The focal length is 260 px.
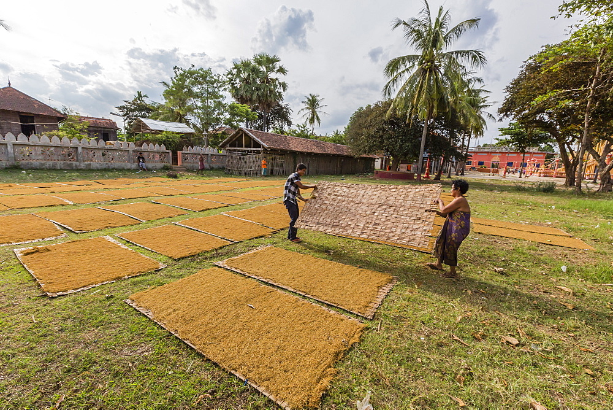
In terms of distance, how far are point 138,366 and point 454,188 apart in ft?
14.1

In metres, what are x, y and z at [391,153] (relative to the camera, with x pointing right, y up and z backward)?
(7.53, 4.59, -22.88)

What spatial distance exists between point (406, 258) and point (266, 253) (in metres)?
2.58

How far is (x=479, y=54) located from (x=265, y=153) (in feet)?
52.9

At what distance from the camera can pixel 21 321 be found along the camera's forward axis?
2.51m

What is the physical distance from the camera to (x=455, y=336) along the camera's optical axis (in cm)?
265

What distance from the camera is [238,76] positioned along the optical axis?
104 feet

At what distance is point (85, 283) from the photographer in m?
3.21

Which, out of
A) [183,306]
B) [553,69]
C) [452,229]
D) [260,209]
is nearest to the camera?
[183,306]

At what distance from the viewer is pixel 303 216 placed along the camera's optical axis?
507 cm

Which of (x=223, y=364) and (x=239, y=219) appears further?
(x=239, y=219)

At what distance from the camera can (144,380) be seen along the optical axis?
1.97 meters

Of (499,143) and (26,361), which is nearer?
(26,361)

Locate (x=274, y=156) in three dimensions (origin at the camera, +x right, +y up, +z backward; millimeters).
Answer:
(-2790, 4172, -22359)

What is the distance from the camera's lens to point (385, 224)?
4.30 meters

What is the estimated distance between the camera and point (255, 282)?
3496 mm

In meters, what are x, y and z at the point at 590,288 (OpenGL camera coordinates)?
(4.19, -1.24, -3.81)

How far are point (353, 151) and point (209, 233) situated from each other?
22.0 metres

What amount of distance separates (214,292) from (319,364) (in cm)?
163

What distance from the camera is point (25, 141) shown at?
14.1 m

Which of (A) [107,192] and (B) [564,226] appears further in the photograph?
(A) [107,192]

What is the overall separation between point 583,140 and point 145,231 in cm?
1936

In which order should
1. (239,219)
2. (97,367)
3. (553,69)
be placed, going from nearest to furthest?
(97,367), (239,219), (553,69)
